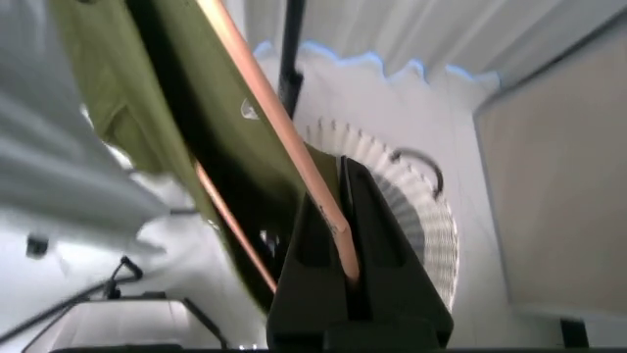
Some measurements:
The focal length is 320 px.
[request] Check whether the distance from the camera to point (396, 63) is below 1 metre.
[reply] No
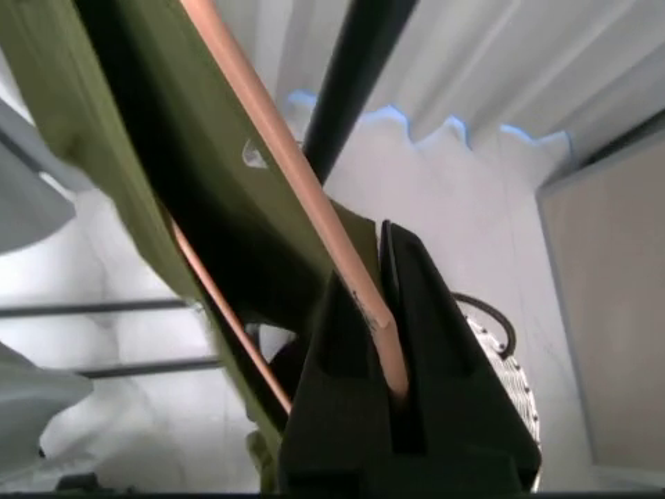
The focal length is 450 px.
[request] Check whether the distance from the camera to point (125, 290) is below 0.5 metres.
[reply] No
